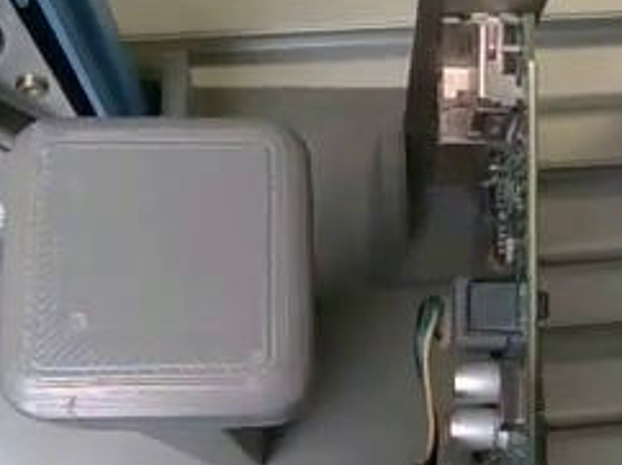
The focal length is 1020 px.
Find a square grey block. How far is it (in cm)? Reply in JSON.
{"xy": [155, 312], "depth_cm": 9.2}
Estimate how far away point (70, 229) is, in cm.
9.4
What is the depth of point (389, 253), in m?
0.240
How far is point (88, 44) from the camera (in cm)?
15.4
